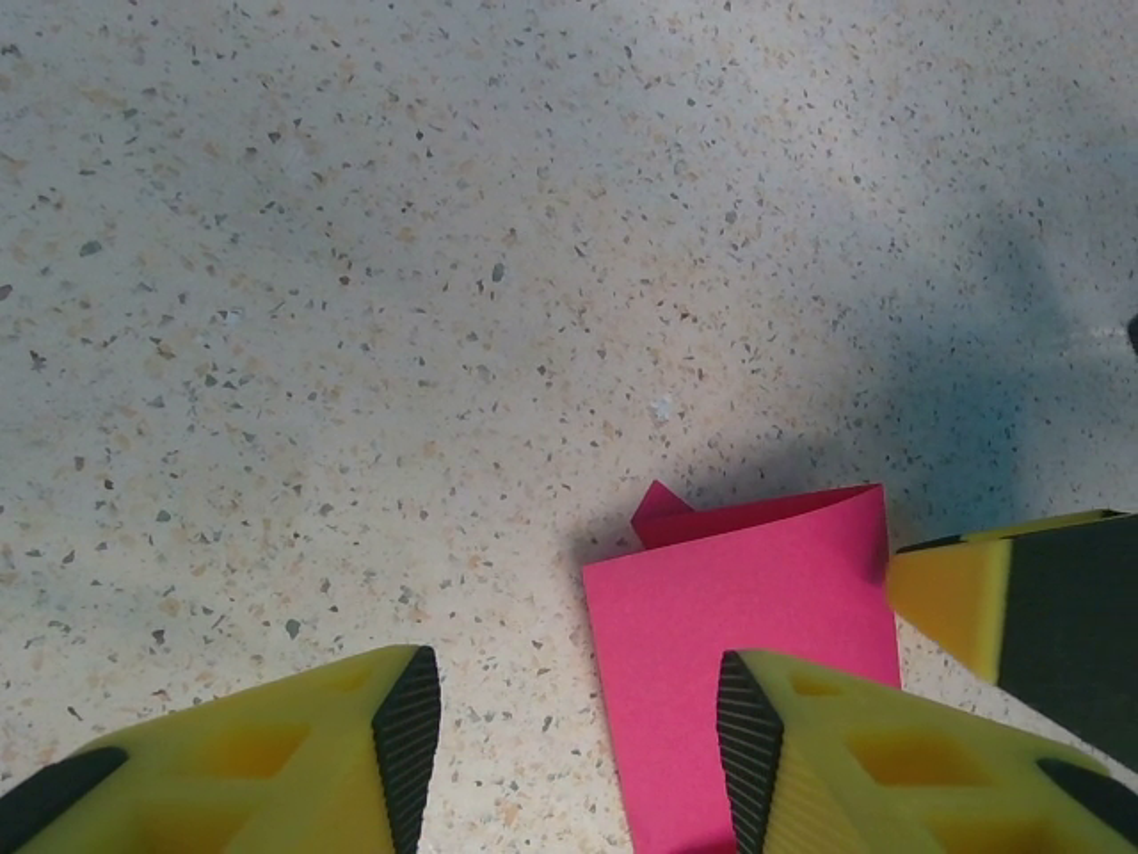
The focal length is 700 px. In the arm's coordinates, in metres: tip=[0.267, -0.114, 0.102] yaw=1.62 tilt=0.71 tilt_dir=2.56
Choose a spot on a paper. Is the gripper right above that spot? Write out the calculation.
Paper: at (779, 573)
Going straight down, the gripper lands at: (412, 587)
Offset right in the picture ≈ 0.092 m
Offset up in the picture ≈ 0.002 m
Picture right, in the arm's axes = (cos(yaw), sin(yaw)) = (cos(1.62), sin(1.62)) = (-0.049, 0.999)
Picture up, in the arm's axes = (-sin(yaw), cos(yaw)) = (-0.999, -0.049)
Move = offset right × picture right + offset up × picture up = 0.092 × (-0.049, 0.999) + 0.002 × (-0.999, -0.049) = (-0.007, 0.092) m
Goal = tip + move = (0.267, -0.114) + (-0.007, 0.092) = (0.260, -0.022) m
Length of the move = √((-0.007)² + 0.092²) = 0.092 m
Lined up (within 0.02 m)? 0.092 ≥ 0.02, so no
